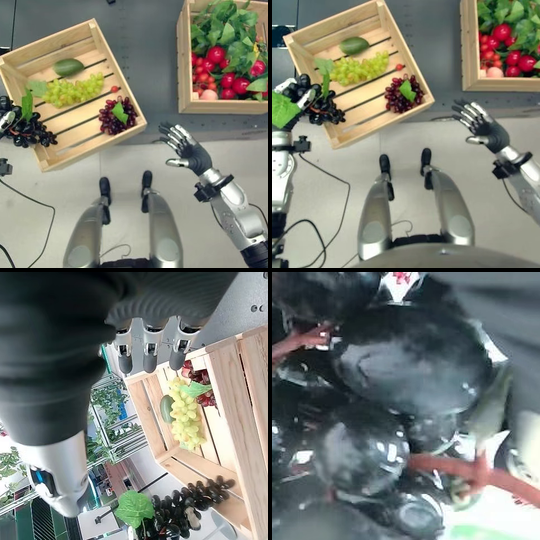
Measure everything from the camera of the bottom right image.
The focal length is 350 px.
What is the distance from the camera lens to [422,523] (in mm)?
90

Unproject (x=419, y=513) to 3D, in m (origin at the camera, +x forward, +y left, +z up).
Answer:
(0.090, -0.003, -0.028)

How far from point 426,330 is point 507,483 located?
4.3 cm

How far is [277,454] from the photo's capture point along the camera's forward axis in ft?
0.272

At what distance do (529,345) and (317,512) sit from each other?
55 mm

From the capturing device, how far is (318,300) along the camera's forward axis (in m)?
0.077

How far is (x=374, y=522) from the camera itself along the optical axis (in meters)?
0.086

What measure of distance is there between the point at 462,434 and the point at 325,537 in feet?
0.160

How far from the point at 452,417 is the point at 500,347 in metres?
0.026

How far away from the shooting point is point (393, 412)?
87mm

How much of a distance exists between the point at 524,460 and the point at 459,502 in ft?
0.069

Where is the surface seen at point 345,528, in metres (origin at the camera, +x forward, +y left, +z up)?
(0.072, 0.013, -0.026)

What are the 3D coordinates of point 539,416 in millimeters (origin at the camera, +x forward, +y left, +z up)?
(82, -29, -3)

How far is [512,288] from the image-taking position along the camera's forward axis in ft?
0.251

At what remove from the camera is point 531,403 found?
8.2 cm

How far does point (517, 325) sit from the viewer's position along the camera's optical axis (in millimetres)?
74

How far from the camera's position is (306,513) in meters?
0.075

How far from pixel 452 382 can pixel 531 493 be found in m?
0.033
